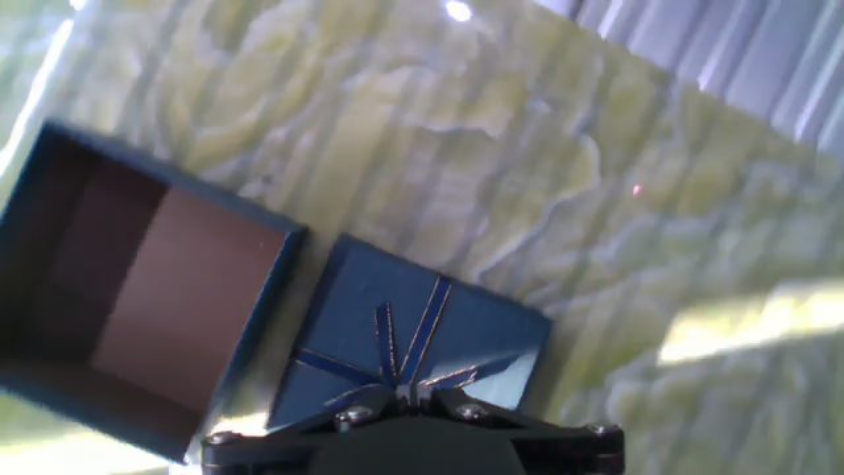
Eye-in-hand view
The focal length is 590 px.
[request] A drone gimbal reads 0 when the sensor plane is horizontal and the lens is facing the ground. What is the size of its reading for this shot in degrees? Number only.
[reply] 3
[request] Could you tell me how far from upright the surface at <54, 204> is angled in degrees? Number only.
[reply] 12
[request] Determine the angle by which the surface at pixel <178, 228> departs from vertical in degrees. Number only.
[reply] 90
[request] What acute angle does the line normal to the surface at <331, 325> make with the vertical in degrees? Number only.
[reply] 5
